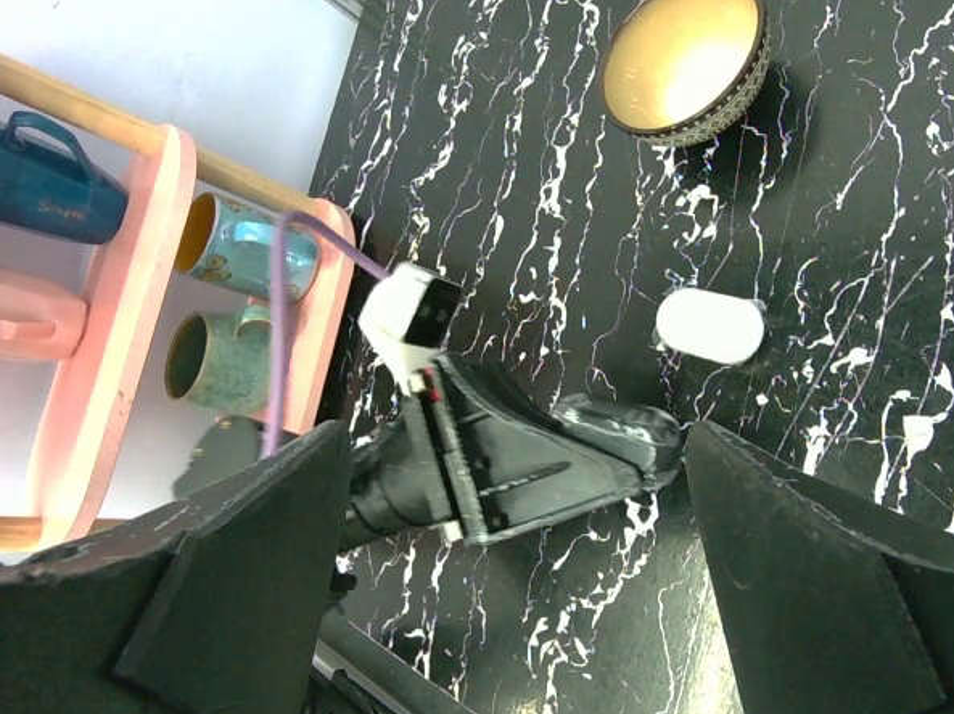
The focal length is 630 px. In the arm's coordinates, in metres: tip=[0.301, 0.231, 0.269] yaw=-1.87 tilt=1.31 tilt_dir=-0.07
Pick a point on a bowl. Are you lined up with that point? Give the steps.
Bowl: pixel (687, 57)
Spot straight below the gripper: (829, 517)
Offset right in the image ≈ -0.028 m
Offset up in the image ≈ 0.302 m
Image right, in the arm's axes = (cos(yaw), sin(yaw)) = (cos(-1.87), sin(-1.87)) = (-0.295, -0.956)
Image up, in the arm's axes = (-sin(yaw), cos(yaw)) = (0.956, -0.295)
Move = offset right × image right + offset up × image up = -0.028 × (-0.295, -0.956) + 0.302 × (0.956, -0.295) = (0.297, -0.062) m
Target = tip + move = (0.301, 0.231) + (0.297, -0.062) = (0.598, 0.169) m
Length of the move = √(0.297² + (-0.062)²) = 0.303 m
Lined up (within 0.02 m)? 0.303 ≥ 0.02, so no
